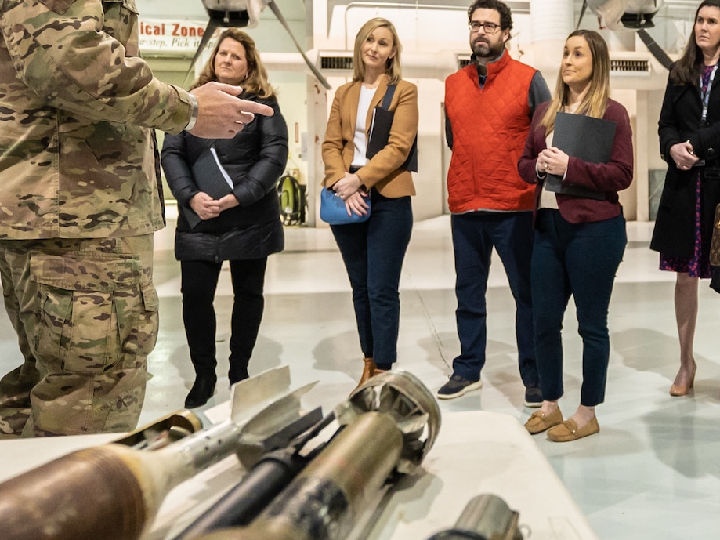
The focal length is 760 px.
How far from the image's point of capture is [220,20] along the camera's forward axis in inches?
200

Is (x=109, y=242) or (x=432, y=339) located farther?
(x=432, y=339)

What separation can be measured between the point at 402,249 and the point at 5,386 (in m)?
1.81

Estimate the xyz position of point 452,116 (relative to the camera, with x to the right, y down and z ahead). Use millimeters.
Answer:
(385, -649, 3168)

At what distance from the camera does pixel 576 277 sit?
271 cm

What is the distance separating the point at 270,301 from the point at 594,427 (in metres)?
2.93

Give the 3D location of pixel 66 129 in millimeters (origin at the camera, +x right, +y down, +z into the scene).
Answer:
(-565, -271, 1435)

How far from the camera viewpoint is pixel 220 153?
10.00 ft

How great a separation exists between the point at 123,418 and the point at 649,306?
409 cm

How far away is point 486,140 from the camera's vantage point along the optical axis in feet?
10.0

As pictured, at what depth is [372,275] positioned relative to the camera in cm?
310

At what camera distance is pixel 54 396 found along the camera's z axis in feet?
4.99

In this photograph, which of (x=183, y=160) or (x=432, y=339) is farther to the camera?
(x=432, y=339)

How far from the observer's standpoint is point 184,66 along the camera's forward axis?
14.1m

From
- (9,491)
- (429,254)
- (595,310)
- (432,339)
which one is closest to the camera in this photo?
(9,491)

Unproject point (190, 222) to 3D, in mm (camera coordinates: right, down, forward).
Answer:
(-682, -194, 3045)

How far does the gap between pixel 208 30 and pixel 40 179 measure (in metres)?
3.90

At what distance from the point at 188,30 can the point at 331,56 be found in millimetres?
3764

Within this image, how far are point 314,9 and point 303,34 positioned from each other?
2.57 meters

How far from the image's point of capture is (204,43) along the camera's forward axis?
5035 millimetres

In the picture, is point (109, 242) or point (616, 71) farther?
point (616, 71)

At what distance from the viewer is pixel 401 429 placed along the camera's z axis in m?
0.79

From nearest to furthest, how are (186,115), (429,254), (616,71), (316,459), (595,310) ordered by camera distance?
(316,459) < (186,115) < (595,310) < (429,254) < (616,71)
